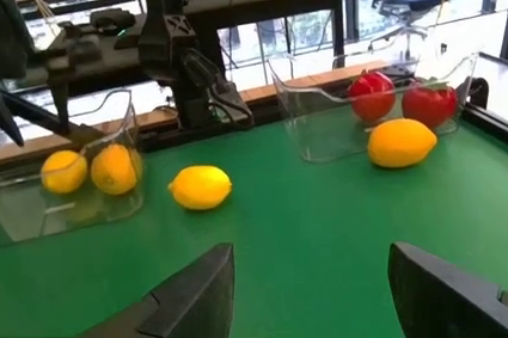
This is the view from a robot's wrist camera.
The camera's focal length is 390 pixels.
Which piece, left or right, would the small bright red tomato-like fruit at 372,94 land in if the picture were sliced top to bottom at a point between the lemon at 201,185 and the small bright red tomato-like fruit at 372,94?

Right.

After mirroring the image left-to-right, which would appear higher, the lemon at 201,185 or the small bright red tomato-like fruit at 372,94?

The small bright red tomato-like fruit.

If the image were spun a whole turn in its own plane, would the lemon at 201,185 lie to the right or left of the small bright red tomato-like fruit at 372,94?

Left.

